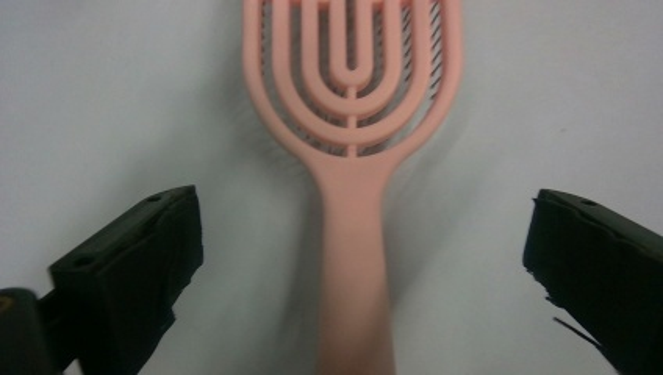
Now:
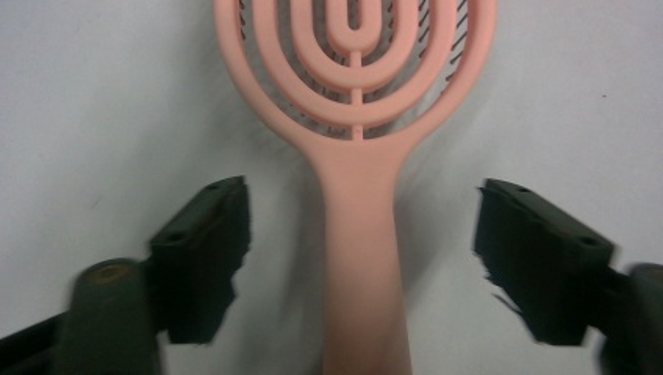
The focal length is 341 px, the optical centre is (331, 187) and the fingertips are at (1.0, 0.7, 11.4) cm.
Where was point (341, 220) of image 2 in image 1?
[335, 227]
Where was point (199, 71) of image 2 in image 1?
[224, 99]
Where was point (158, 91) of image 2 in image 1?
[188, 115]
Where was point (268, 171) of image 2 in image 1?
[277, 183]
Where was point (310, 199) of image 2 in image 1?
[313, 208]
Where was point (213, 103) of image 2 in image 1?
[233, 126]
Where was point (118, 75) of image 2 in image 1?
[155, 102]
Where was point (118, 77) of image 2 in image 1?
[155, 103]
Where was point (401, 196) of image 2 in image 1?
[391, 207]
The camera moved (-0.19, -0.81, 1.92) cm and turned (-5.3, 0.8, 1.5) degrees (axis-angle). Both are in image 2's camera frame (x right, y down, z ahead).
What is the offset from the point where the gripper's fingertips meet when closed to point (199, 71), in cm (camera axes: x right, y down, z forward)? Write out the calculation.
In image 1: (224, 99)
Lens distortion: small
With the camera's turn undone = (224, 99) rotated by (5.3, -0.8, -1.5) degrees = (213, 67)
Disparity in x = 213 - 199 = 14 px
Pixels from centre = 213 - 331 = -118 px
Depth = (focal length * move right - pixels from centre * move ahead) / disparity = (341 * (-0.19) - (-118) * 1.92) / 14 = (-64.79 - (-226.56)) / 14 = 161.77 / 14 = 11.6 cm
Right of the camera = (x - centre x) * depth / focal length = (199 - 331) * 11.6 / 341 = -4.5 cm
Down from the camera = (y - centre y) * depth / focal length = (71 - 187) * 11.6 / 341 = -3.9 cm
Offset = (right, down, depth) - fingertips = (-4.5, -3.9, 11.6) - (1.0, 0.7, 11.4) = (-5.5, -4.6, 0.2) cm
Between the fingers? no
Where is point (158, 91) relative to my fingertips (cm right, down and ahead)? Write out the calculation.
In image 1: (188, 115)
Lens distortion: small
With the camera's turn undone = (188, 115) rotated by (5.3, -0.8, -1.5) degrees = (177, 85)
Disparity in x = 177 - 158 = 19 px
Pixels from centre = 177 - 331 = -154 px
Depth = (focal length * move right - pixels from centre * move ahead) / disparity = (341 * (-0.19) - (-154) * 1.92) / 19 = (-64.79 - (-295.68)) / 19 = 230.89 / 19 = 12.2 cm
Right of the camera = (x - centre x) * depth / focal length = (158 - 331) * 12.2 / 341 = -6.2 cm
Down from the camera = (y - centre y) * depth / focal length = (91 - 187) * 12.2 / 341 = -3.4 cm
Offset = (right, down, depth) - fingertips = (-6.2, -3.4, 12.2) - (1.0, 0.7, 11.4) = (-7.2, -4.1, 0.8) cm
Between the fingers? no
